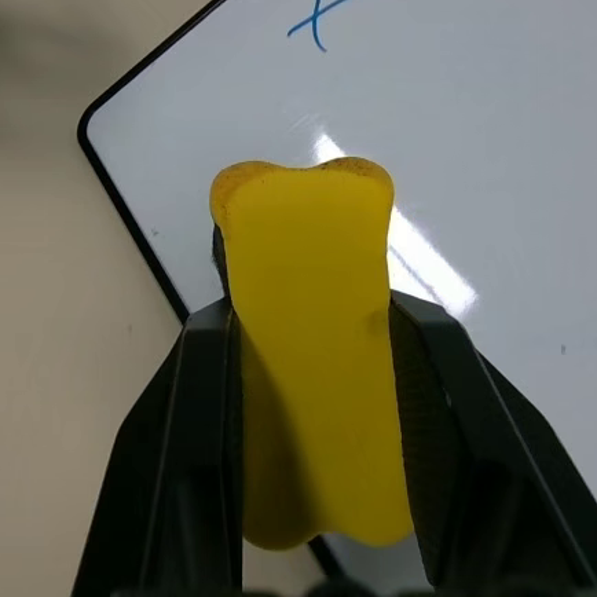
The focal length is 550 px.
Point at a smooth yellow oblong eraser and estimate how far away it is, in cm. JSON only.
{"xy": [301, 229], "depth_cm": 9.6}
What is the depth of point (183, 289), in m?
0.184
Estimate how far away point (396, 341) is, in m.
0.091
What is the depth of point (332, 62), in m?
0.191
